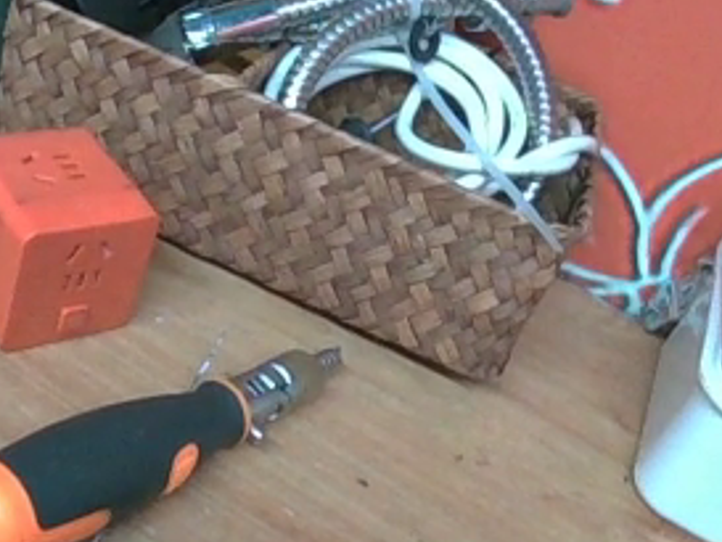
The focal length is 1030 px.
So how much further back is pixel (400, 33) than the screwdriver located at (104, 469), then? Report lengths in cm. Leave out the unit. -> 16.3
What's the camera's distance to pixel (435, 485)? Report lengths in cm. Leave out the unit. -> 41.6
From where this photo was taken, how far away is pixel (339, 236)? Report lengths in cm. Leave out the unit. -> 43.7
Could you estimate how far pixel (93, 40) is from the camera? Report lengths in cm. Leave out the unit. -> 42.1
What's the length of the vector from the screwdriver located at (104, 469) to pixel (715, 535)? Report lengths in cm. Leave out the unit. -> 27.0
